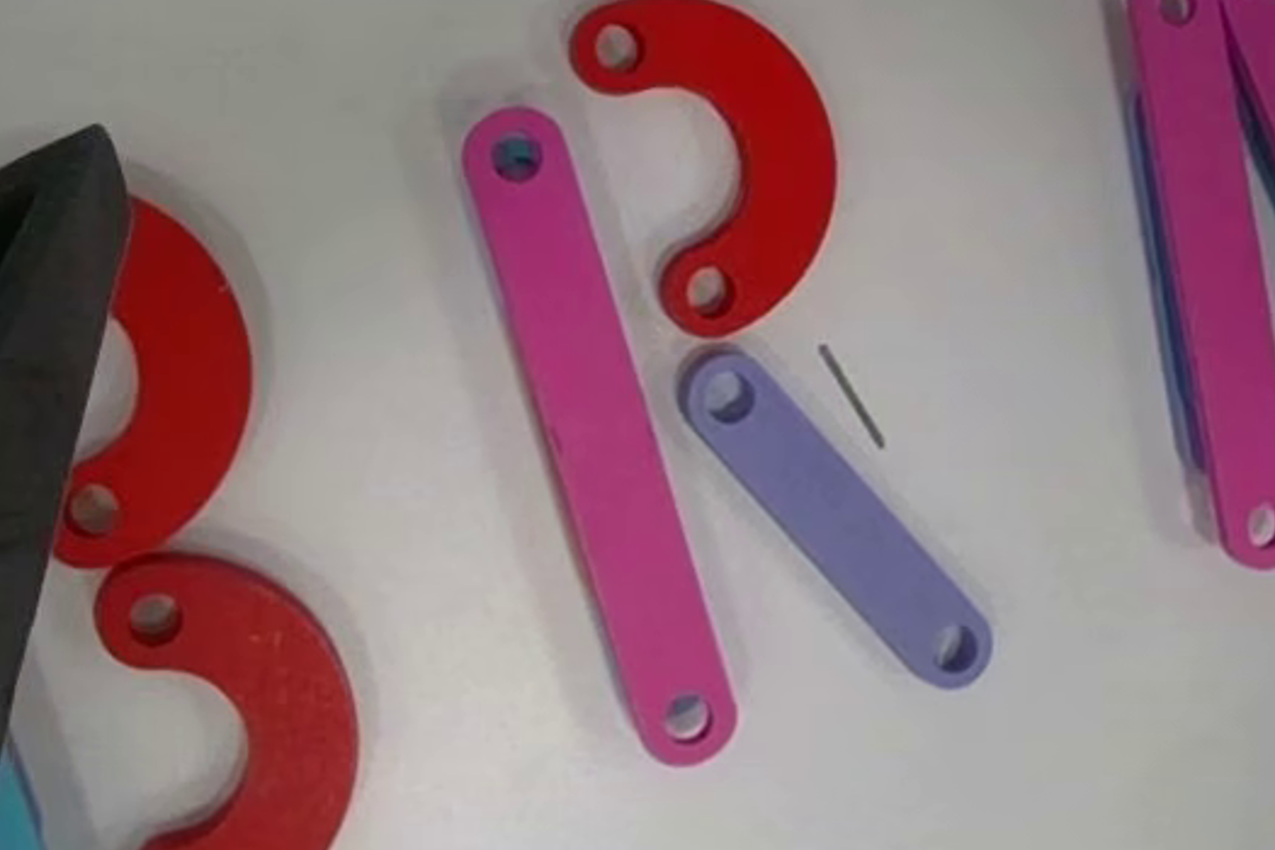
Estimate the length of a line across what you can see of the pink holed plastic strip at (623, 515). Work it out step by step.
Real size ≈ 13.2 cm
Opposite edges: (500, 113), (698, 759)
Size in pixels = √((698 - 500)² + (759 - 113)²) = 676 px
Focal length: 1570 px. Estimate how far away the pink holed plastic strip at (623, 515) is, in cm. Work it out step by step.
Depth = focal length × real size / size in pixels = 1570 × 13.2 / 676 = 30.7 cm
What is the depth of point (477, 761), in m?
0.30
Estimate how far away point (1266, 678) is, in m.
0.34
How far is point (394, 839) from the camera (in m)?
0.30
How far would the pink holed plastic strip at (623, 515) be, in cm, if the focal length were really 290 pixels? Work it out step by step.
Depth = focal length × real size / size in pixels = 290 × 13.2 / 676 = 5.7 cm
